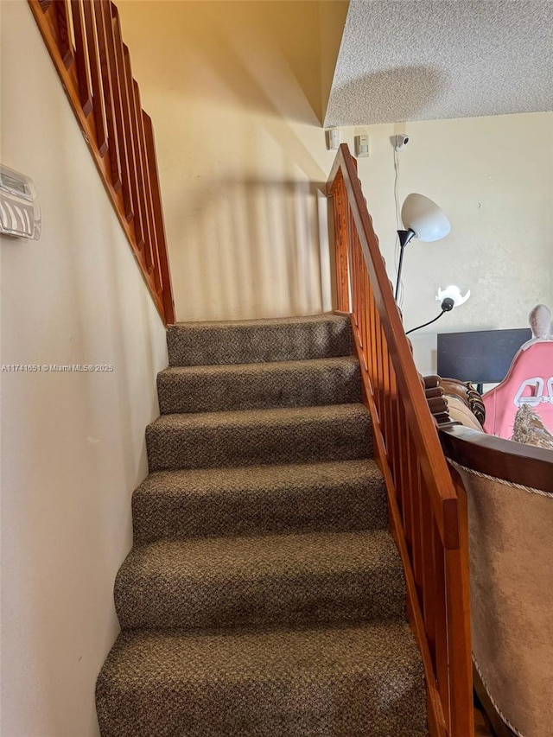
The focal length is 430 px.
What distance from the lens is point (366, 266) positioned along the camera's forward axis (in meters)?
1.57

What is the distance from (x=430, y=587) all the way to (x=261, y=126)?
2.77 metres

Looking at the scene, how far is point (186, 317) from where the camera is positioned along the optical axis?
294 centimetres

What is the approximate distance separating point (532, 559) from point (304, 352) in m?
1.47

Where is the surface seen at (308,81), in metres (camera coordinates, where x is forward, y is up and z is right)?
(2.79, 1.85, 0.20)

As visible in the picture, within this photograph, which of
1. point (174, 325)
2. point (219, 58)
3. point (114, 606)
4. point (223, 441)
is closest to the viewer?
point (114, 606)

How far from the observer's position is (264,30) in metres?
2.75

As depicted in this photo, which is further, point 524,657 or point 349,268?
point 349,268

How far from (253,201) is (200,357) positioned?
1.23 metres

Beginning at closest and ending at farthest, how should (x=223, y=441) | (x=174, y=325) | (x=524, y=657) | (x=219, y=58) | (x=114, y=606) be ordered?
(x=524, y=657), (x=114, y=606), (x=223, y=441), (x=174, y=325), (x=219, y=58)

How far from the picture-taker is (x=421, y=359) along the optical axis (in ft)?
9.96

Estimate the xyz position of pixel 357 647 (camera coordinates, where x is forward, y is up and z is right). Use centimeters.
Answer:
(125, -81, 23)

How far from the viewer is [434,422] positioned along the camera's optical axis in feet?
3.54

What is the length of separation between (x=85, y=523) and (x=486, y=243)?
296 centimetres

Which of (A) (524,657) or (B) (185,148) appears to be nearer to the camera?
(A) (524,657)

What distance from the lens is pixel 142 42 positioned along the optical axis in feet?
8.86

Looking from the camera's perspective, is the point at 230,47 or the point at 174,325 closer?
the point at 174,325

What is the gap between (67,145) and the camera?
4.22ft

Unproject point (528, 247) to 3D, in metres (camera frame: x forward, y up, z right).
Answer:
(2.99, 0.84, 1.74)

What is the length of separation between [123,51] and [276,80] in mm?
1260

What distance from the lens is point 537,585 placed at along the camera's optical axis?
971 mm

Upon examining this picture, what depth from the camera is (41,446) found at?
3.39 ft

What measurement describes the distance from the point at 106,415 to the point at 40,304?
1.52 feet
